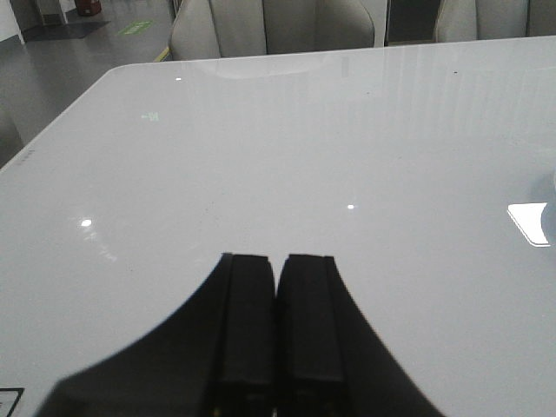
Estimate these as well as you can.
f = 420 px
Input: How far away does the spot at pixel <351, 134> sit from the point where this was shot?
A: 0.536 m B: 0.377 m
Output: A
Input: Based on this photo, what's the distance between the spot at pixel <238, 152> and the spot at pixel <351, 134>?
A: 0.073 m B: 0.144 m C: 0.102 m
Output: B
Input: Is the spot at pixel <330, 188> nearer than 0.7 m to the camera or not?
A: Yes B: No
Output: A
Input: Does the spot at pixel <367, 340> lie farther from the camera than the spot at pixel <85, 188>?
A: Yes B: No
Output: B
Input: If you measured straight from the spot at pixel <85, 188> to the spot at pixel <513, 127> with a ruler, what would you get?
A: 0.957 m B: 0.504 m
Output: B
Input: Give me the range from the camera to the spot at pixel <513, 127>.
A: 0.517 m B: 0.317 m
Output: A
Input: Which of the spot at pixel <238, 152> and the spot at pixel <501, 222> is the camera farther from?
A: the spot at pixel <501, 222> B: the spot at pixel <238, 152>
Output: B
